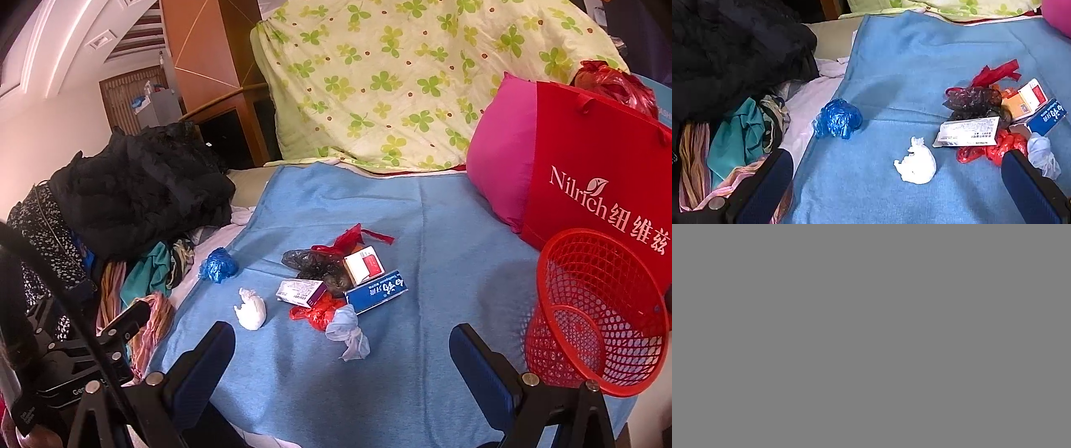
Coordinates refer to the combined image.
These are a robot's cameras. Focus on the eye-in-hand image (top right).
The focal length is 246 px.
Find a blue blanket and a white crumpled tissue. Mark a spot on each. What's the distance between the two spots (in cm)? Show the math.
Blue blanket: pixel (895, 205), depth: about 32.4 cm
White crumpled tissue: pixel (915, 163), depth: about 34.3 cm
Difference in the image plane: about 6.6 cm
Depth difference = 34.3 - 32.4 = 1.9 cm
Distance = sqrt(difference in the image plane^2 + depth difference^2) = sqrt(6.6^2 + 1.9^2) = 6.9 cm
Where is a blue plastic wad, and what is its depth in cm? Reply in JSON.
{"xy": [837, 119], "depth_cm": 44.1}
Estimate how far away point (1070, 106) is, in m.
0.384
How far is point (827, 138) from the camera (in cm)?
47.6
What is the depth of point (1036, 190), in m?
0.071
